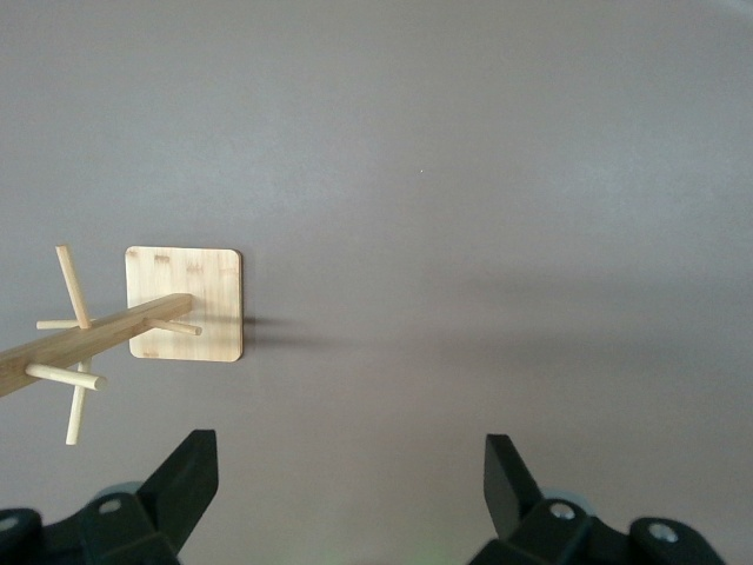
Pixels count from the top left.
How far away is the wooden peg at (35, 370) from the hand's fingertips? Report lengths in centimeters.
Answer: 30.2
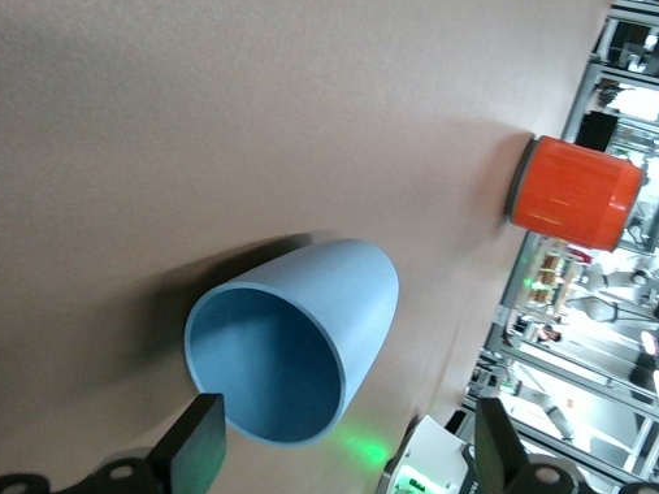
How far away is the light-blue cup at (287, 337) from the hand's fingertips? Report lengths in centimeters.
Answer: 11.6
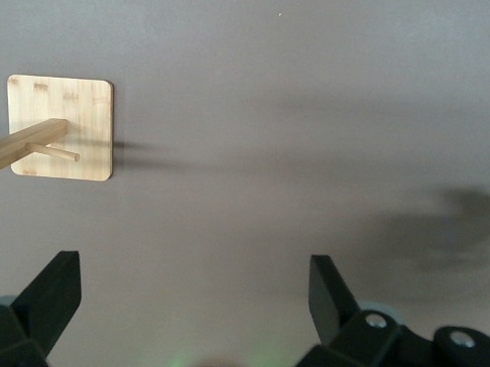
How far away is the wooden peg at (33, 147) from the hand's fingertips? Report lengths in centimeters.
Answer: 38.0
